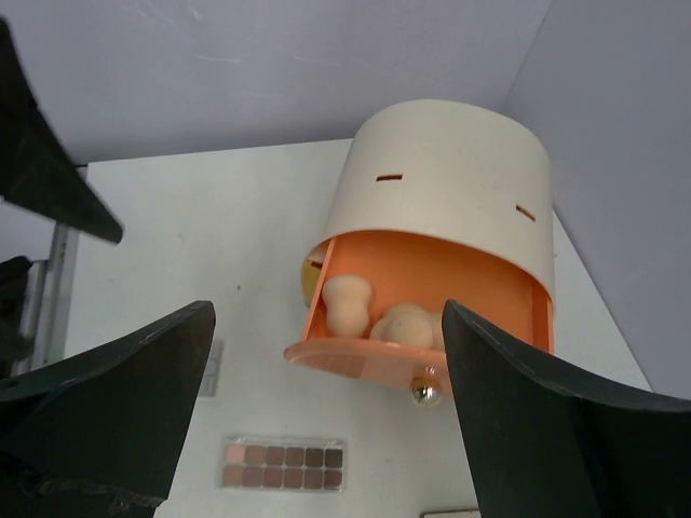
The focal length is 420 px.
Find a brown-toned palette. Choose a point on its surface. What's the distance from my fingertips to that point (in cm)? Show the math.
Where the fingertips would meet: at (327, 312), depth: about 14.9 cm
Brown-toned palette: at (257, 463), depth: about 44.6 cm
Forward = object depth - fingertip depth = 44.6 - 14.9 = 29.7 cm
Right of the fingertips: about -8.8 cm
Down from the fingertips: about 19.4 cm
Straight-line distance = sqrt(forward^2 + right^2 + down^2) = sqrt(29.7^2 + (-8.8)^2 + 19.4^2) = 36.5 cm
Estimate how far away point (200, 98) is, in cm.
62.0
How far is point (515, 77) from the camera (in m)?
0.70
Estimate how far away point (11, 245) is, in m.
0.56
